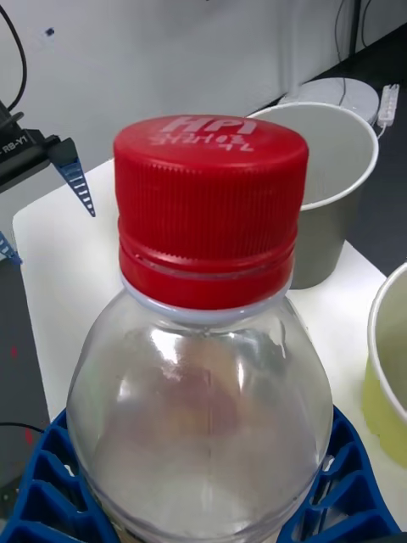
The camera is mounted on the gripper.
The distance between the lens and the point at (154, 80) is 1.69 metres.
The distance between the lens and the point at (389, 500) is 0.40 metres.
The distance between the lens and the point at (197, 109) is 1.95 metres.
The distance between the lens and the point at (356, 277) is 0.57 metres.
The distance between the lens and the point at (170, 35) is 1.57 metres.
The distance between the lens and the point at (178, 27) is 1.56 metres.
